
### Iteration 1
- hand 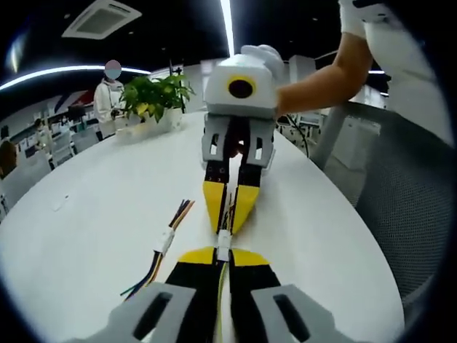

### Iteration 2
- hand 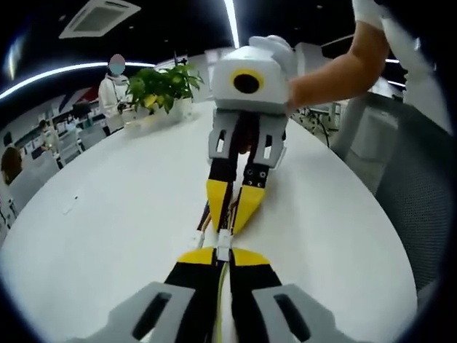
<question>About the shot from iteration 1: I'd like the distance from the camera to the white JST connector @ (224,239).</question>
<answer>Approx. 12.7 centimetres.</answer>
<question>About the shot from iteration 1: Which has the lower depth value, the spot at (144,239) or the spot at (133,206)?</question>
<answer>The spot at (144,239).</answer>
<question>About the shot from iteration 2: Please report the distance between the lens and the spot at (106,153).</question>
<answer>Approx. 47.1 centimetres.</answer>
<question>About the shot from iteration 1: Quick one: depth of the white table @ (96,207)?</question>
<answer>Approx. 19.5 centimetres.</answer>
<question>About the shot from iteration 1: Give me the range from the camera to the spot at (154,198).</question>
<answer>Approx. 22.3 centimetres.</answer>
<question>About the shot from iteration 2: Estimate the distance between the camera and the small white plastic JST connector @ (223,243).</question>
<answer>Approx. 12.2 centimetres.</answer>
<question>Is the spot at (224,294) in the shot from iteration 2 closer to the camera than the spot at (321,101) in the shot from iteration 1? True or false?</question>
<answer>True.</answer>
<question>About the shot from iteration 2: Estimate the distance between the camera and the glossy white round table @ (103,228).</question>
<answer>Approx. 15.5 centimetres.</answer>
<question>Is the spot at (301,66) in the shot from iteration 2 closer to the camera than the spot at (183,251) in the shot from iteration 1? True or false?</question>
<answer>False.</answer>
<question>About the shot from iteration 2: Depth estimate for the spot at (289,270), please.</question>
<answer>Approx. 10.6 centimetres.</answer>
